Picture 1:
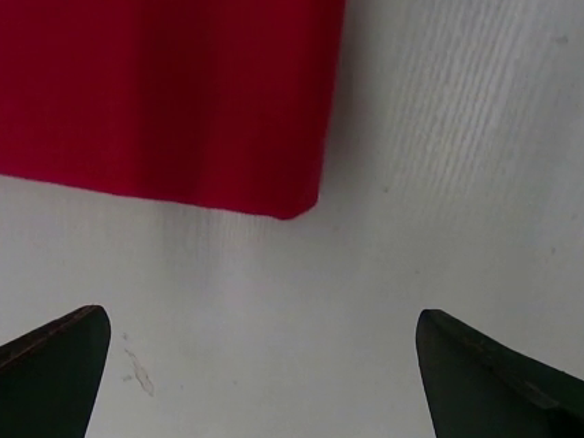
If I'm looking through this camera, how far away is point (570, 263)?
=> approximately 0.219 m
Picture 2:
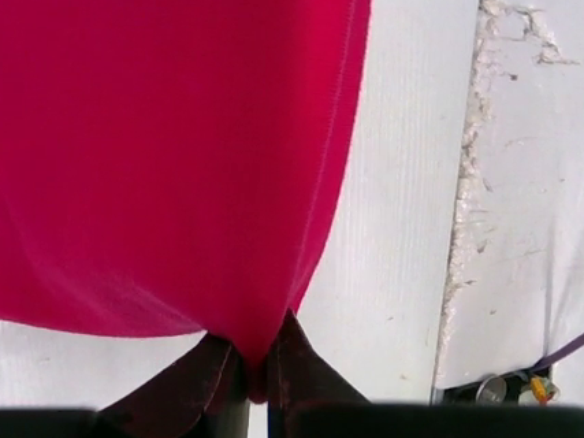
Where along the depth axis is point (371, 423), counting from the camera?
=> approximately 0.033 m
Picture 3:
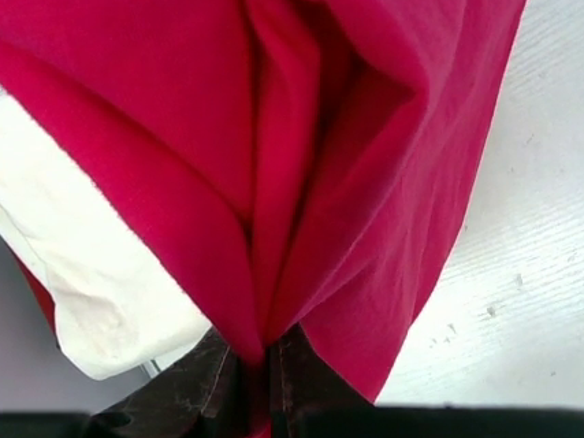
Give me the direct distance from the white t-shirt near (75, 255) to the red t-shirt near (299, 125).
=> approximately 0.279 m
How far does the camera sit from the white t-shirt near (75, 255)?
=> approximately 0.363 m
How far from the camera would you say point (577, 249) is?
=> approximately 0.356 m
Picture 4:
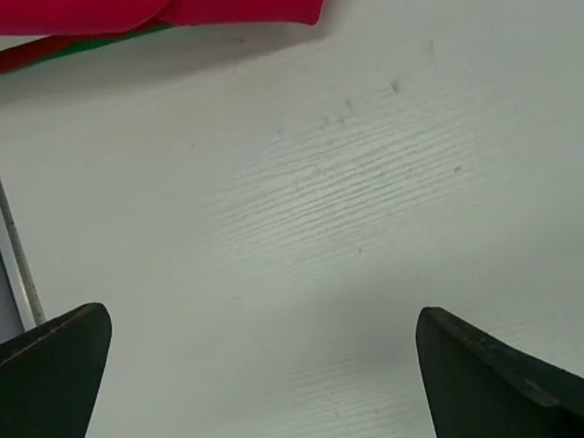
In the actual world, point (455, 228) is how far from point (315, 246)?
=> approximately 0.085 m
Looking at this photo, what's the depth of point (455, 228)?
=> approximately 0.322 m
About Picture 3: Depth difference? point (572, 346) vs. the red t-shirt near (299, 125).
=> approximately 0.237 m
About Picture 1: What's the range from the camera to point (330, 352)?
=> approximately 0.242 m
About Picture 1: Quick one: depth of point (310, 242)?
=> approximately 0.219 m
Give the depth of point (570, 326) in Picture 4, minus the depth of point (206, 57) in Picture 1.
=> 0.132 m
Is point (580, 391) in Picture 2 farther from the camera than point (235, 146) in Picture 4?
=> yes
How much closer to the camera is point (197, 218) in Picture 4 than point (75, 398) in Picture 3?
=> 0.087 m
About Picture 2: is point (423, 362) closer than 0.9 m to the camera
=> yes
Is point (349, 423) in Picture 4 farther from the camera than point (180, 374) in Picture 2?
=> yes
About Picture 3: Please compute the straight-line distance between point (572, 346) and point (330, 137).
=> approximately 0.315 m
